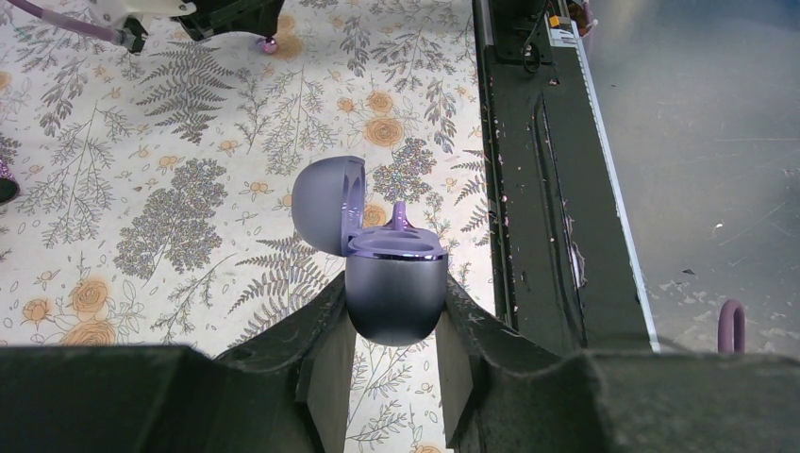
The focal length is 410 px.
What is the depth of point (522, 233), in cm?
39.6
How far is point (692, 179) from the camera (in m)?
0.440
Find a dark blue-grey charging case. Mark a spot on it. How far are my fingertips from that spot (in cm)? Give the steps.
Where the fingertips would meet: pixel (396, 282), depth ≈ 14.9 cm
Dark blue-grey charging case: pixel (395, 255), depth ≈ 9.6 cm
Forward = object depth - fingertip depth = 9.6 - 14.9 = -5.3 cm
Right of the fingertips ≈ 0.1 cm
Down from the fingertips ≈ -1.3 cm
Total distance = sqrt(forward^2 + right^2 + down^2) = sqrt((-5.3)^2 + 0.1^2 + (-1.3)^2) = 5.5 cm
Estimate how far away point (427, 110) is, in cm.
45.5
